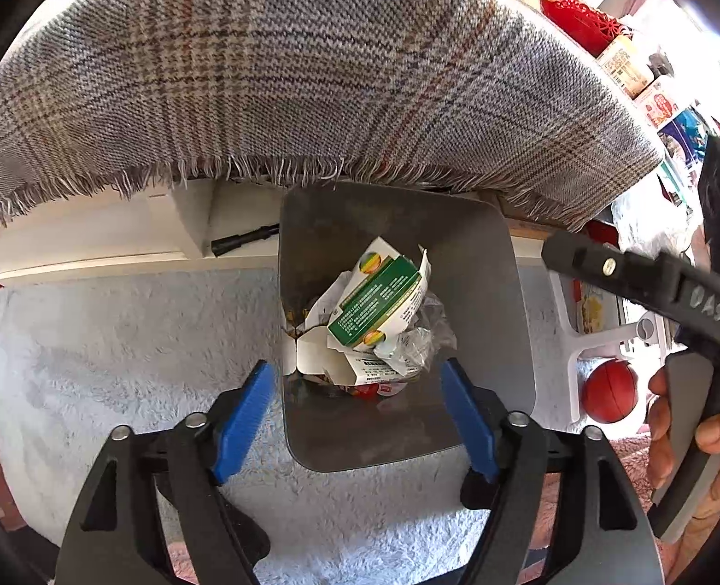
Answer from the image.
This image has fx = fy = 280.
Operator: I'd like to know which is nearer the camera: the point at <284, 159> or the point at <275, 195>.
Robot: point at <284, 159>
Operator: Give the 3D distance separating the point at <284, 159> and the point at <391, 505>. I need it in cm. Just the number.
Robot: 45.8
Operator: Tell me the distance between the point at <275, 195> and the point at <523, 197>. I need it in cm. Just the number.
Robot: 31.5
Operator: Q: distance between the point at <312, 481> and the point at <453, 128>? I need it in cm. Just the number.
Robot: 42.6
